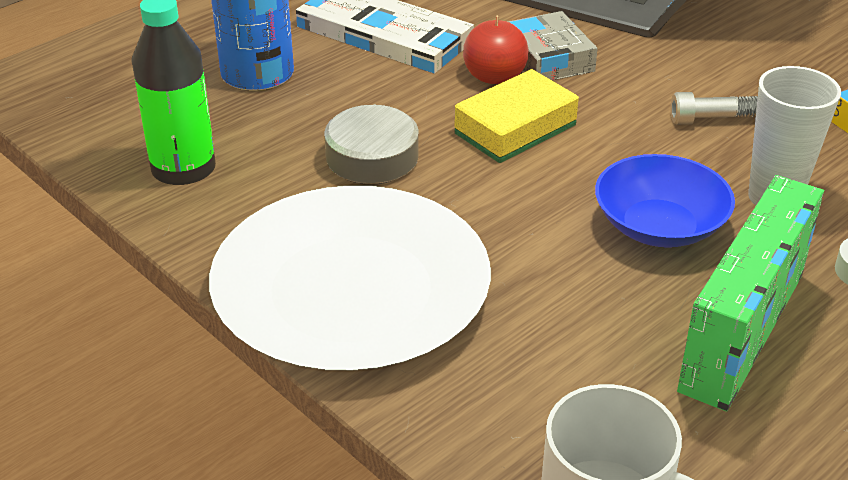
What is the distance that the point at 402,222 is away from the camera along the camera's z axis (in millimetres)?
1031

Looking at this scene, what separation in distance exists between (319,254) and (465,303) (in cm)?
14.1

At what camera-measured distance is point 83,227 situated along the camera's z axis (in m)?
2.127

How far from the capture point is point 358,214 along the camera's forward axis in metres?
1.039

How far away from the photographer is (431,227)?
1021 millimetres

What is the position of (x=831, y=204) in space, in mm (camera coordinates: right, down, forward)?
(357, -31, 1068)

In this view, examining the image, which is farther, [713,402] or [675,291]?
[675,291]

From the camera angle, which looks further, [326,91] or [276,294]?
[326,91]

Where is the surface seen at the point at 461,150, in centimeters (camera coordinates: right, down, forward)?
(3.5, -8.3, 113.2)

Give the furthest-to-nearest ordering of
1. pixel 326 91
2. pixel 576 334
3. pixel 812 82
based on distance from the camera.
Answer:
pixel 326 91, pixel 812 82, pixel 576 334

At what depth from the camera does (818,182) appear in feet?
3.587

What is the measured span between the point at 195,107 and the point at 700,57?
53.2 centimetres

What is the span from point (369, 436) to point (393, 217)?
9.25 inches

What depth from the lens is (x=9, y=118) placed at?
1175 millimetres

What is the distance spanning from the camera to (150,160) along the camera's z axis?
109.1 cm

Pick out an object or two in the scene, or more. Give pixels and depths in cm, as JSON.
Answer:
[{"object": "box", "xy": [556, 46], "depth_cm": 122.3}]

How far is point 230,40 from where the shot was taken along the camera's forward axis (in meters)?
1.175

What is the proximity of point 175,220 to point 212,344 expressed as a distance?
875mm
